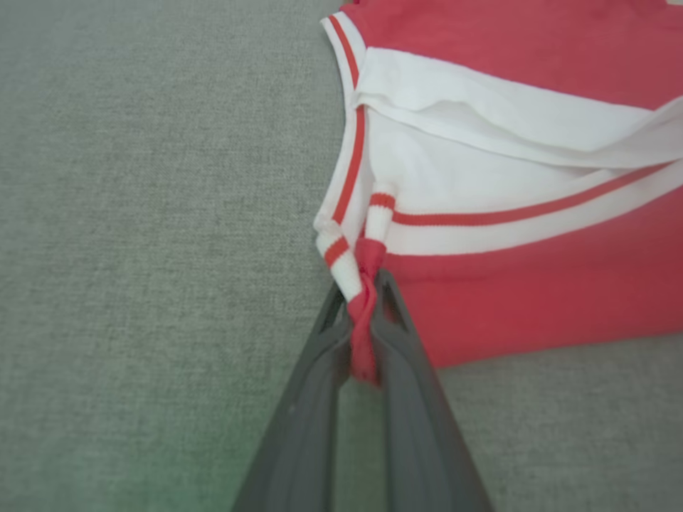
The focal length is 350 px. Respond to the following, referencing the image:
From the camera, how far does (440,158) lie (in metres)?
0.134

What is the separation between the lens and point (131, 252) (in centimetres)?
11.3

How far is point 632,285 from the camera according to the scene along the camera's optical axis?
0.108 m

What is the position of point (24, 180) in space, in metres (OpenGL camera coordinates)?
(-0.116, 0.028, -0.127)

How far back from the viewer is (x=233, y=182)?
0.126 metres

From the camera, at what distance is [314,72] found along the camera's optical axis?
0.522 ft

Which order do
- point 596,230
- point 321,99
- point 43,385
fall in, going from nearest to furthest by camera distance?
point 43,385, point 596,230, point 321,99

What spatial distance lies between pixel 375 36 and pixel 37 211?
16.3 centimetres

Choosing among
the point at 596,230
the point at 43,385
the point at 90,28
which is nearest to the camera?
the point at 43,385

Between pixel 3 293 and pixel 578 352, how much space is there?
0.589 ft

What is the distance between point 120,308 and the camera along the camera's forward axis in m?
0.105

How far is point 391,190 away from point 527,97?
0.298ft

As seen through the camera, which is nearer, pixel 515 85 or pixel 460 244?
pixel 460 244

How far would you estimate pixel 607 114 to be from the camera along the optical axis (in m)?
0.152

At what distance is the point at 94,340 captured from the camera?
10.0 cm

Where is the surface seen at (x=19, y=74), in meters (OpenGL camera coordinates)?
(-0.151, 0.085, -0.161)

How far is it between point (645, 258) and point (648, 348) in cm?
3.2

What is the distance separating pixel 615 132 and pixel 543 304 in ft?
0.319

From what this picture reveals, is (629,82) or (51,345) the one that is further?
(629,82)

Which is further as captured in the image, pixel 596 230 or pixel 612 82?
pixel 612 82

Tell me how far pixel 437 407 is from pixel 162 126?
0.143m

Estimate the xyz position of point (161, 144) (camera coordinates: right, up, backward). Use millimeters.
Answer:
(-69, 43, -135)

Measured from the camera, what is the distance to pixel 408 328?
80 mm
